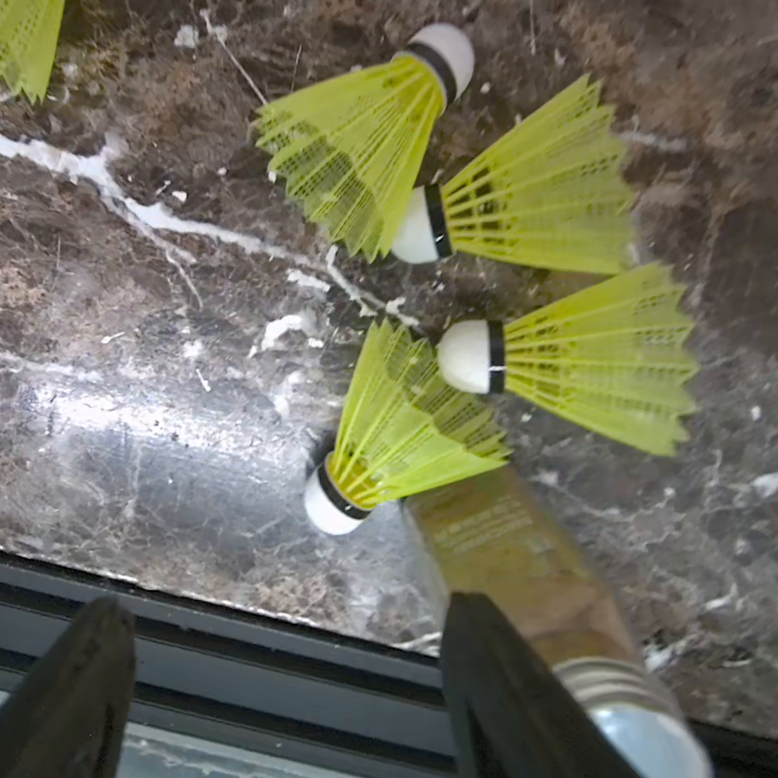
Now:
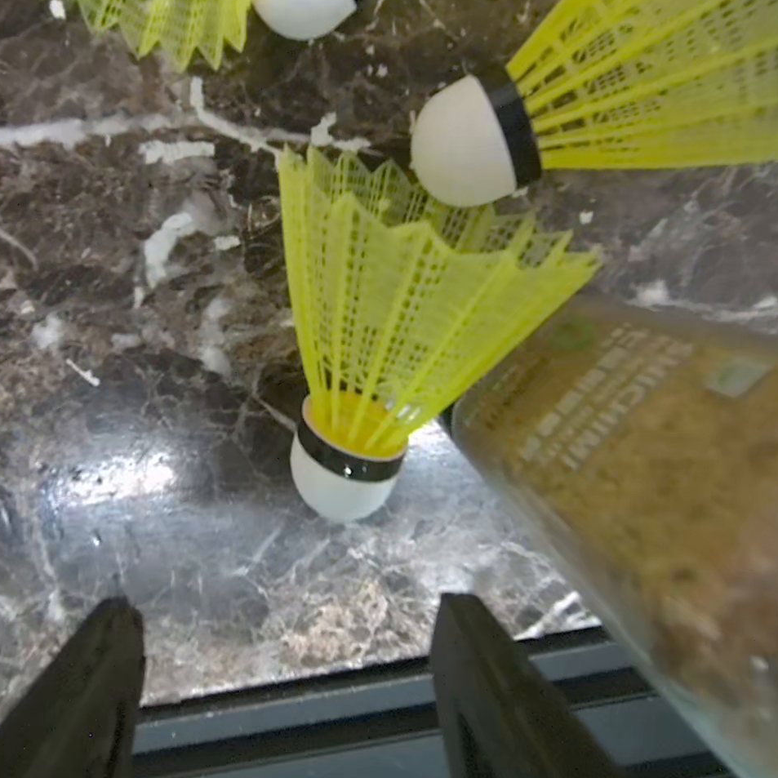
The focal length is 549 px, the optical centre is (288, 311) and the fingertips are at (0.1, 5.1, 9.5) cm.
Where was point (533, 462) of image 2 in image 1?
[439, 544]
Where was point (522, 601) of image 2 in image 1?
[406, 624]
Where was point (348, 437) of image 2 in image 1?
[347, 488]
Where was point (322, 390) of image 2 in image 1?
[343, 457]
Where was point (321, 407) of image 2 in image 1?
[338, 464]
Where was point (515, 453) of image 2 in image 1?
[432, 535]
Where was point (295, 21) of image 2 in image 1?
[402, 253]
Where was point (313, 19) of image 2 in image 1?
[413, 255]
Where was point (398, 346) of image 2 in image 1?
[397, 452]
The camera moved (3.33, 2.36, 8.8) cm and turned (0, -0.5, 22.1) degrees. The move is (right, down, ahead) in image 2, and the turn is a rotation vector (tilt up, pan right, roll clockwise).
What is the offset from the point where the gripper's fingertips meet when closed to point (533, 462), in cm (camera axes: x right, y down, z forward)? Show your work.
Same point in image 1: (439, 544)
Lens distortion: small, but non-square pixels can throw off triangulation
Depth ≈ 10.5 cm
Right of the camera ≈ 4.7 cm
Down from the camera ≈ 2.7 cm
From the fingertips = (right, down, depth) − fingertips = (4.7, 2.7, 10.5) − (0.1, 5.1, 9.5) = (4.6, -2.4, 1.0) cm
Would the fingertips close on that exact spot? no
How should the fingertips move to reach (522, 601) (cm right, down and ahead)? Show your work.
Same point in image 1: (406, 624)
Lens distortion: small, but non-square pixels can throw off triangulation
Depth ≈ 15.7 cm
Right of the camera ≈ 6.7 cm
Down from the camera ≈ 7.7 cm
From the fingertips = (right, down, depth) − fingertips = (6.7, 7.7, 15.7) − (0.1, 5.1, 9.5) = (6.6, 2.6, 6.2) cm
Would the fingertips close on that exact spot? no
